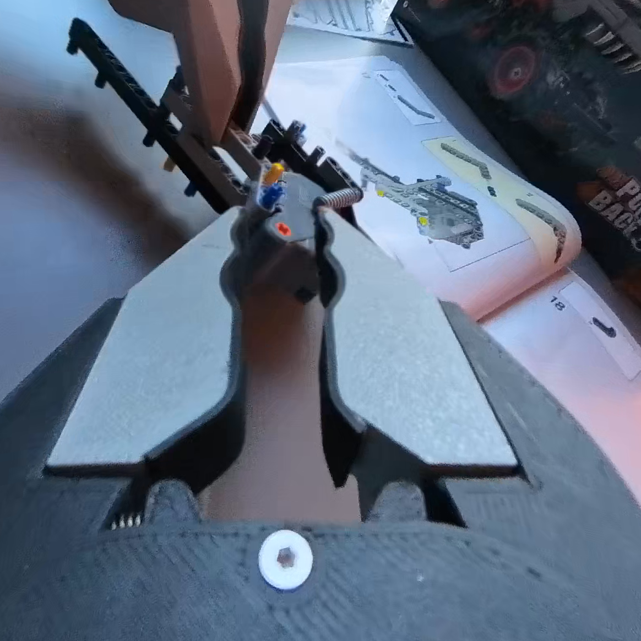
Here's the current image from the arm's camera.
Tell me how far into the scene the grey block at (293, 224) sits, measured from the camera. Round it.
15 cm.
Give me the difference in range between the lego box at (585, 12) and point (262, 207), the first being farther. Round it.
9 cm.
Depth estimate for point (182, 228), please. Round it.
19 cm.
What's the straight distance from point (182, 228) over to the lego box at (585, 12)? Round it.
25 cm.
What distance separates point (461, 124) from the camera? Round it.
30 cm.
please estimate depth for point (358, 119)
Round it.
26 cm.
